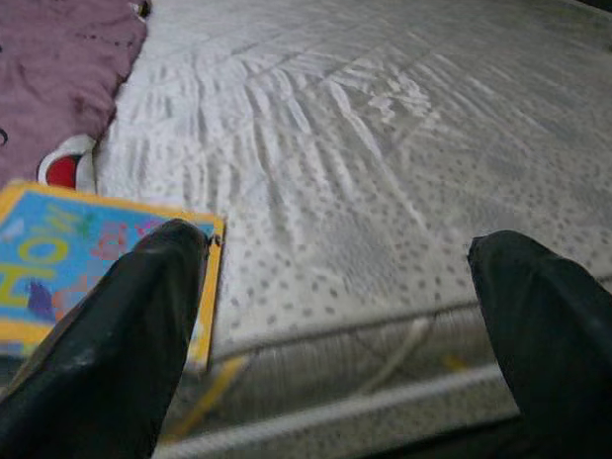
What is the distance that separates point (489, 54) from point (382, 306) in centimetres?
72.0

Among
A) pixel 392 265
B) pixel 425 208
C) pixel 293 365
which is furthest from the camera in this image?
pixel 425 208

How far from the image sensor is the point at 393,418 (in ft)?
1.16

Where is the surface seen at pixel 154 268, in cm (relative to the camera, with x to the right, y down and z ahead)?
(-2.7, 0.7, 7.1)

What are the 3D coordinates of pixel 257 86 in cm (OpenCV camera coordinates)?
(-7.6, -22.6, 63.2)

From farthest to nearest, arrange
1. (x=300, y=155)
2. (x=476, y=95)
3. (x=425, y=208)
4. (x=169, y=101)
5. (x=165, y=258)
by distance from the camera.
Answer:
(x=476, y=95) > (x=169, y=101) > (x=300, y=155) > (x=425, y=208) > (x=165, y=258)

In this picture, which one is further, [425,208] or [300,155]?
[300,155]

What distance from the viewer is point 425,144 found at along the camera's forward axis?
0.52 meters

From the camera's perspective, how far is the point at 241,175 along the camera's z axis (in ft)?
1.49

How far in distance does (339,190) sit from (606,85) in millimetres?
629

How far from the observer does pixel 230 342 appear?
0.966ft

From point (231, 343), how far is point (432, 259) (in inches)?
7.64

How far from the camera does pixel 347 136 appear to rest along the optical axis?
53.0 cm

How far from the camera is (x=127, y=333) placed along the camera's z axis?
0.198 feet

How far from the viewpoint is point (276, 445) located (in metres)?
0.33

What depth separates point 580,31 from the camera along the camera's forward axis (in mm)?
994

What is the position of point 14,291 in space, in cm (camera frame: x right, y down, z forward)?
(-19.6, 4.2, 27.1)

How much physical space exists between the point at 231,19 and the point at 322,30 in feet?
0.69

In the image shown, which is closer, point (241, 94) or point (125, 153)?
point (125, 153)

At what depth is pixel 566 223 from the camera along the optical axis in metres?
0.42

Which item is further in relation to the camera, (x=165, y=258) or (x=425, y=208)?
(x=425, y=208)

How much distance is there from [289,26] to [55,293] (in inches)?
31.25

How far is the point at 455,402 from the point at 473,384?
0.03 m
